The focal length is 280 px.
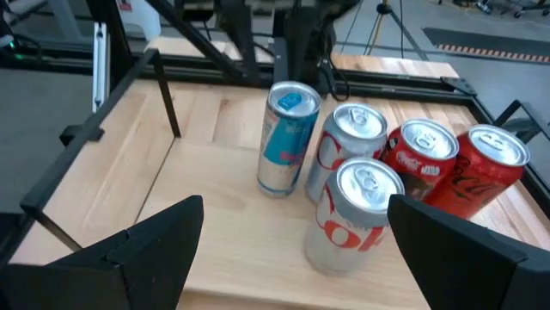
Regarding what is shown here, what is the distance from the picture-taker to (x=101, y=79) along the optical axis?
0.49 meters

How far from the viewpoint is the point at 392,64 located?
2.236 ft

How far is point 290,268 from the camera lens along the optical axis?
0.980 ft

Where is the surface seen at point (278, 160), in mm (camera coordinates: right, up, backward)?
(5, -4, -295)

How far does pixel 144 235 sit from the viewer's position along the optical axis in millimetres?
70

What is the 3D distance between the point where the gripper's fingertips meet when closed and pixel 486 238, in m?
0.06

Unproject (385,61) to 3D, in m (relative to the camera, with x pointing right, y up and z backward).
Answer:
(0.277, 0.236, -0.690)

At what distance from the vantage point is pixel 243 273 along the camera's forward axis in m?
0.29

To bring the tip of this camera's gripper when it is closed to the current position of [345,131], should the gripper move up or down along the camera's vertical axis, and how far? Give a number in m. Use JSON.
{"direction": "up", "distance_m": 0.042}

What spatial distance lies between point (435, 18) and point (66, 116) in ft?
11.74

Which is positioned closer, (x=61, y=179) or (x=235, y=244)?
(x=61, y=179)

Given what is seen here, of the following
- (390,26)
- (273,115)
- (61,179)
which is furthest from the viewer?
(390,26)

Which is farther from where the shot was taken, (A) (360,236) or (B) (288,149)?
(B) (288,149)

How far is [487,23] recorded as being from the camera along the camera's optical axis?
3118 mm

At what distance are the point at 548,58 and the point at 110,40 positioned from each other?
146.84 inches

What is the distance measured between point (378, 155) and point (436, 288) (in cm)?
20.1

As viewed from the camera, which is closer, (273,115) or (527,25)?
(273,115)

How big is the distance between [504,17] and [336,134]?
4375 mm

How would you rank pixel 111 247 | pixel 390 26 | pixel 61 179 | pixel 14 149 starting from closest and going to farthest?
pixel 111 247
pixel 61 179
pixel 14 149
pixel 390 26

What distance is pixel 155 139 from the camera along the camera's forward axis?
1.465 feet

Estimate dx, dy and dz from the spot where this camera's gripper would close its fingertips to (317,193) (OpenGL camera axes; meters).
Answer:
(0.040, -0.025, -0.218)

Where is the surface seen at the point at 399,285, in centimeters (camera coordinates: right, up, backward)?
(13.6, -14.0, -30.0)

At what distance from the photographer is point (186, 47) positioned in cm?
63.6

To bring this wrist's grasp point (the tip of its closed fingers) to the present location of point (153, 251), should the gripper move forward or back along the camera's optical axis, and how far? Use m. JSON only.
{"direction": "back", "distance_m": 0.039}

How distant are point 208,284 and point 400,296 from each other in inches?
7.93

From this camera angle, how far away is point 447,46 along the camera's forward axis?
103.13 inches

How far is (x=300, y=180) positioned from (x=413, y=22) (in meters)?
3.25
